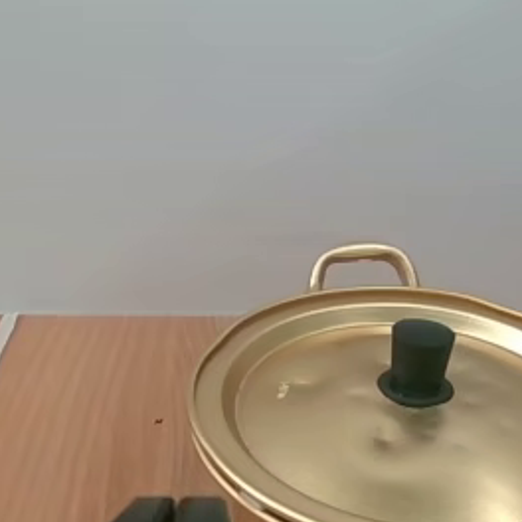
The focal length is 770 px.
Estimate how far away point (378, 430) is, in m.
0.263
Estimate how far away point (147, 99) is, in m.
0.428
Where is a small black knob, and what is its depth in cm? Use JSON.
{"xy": [416, 382], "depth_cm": 27.5}
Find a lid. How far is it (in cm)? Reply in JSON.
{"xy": [394, 420], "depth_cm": 26.6}
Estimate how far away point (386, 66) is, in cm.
42.0
